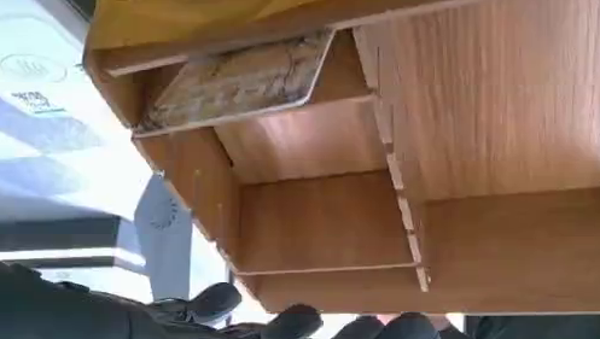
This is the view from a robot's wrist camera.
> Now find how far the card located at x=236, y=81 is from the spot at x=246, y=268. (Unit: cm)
14.2 centimetres
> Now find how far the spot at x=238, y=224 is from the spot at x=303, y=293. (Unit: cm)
5.3 centimetres
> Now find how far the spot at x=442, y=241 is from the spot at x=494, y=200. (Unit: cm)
3.5 centimetres
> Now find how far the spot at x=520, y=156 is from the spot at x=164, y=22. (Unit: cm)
17.2 centimetres
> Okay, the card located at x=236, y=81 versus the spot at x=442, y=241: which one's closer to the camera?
The card located at x=236, y=81
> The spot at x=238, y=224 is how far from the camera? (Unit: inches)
11.3 inches
